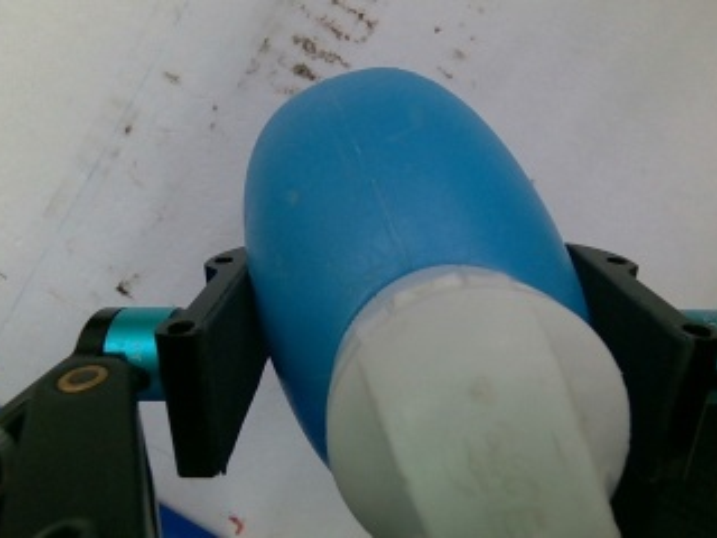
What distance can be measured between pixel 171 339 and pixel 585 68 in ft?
0.748

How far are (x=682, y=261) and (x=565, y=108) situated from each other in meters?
0.098

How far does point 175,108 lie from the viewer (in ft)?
0.747

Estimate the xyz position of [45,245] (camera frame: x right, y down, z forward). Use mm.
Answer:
(-150, -11, 237)

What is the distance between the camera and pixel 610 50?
22.4cm

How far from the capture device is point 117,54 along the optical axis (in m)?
0.224

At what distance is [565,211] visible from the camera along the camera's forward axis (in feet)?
0.773

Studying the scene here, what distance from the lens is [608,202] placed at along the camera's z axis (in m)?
0.235

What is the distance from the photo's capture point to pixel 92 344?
0.083 metres

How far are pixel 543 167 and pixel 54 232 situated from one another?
0.237 m

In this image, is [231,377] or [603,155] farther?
[603,155]

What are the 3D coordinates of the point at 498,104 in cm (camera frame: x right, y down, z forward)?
(6.6, -7.8, 22.8)

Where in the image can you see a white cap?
[480,393]

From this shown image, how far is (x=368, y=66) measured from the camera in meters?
0.225

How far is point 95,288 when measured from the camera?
240 millimetres

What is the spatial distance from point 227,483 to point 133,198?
0.152 metres

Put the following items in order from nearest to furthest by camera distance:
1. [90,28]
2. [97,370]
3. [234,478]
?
[97,370], [90,28], [234,478]
